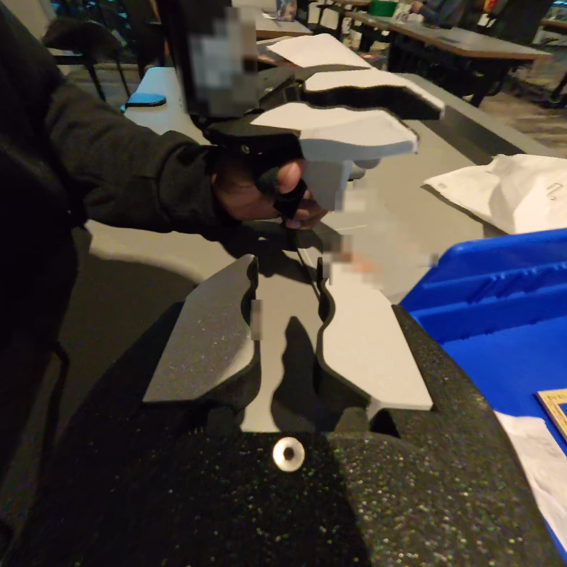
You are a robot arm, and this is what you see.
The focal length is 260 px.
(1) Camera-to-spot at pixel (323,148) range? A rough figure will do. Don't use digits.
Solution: one hundred thirty-one millimetres
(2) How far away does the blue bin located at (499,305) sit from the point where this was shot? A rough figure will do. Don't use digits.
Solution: one hundred seventy-five millimetres
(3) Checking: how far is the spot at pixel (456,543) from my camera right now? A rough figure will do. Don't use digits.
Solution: forty-one millimetres
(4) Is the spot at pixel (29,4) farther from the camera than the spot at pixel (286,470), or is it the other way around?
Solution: the spot at pixel (29,4)
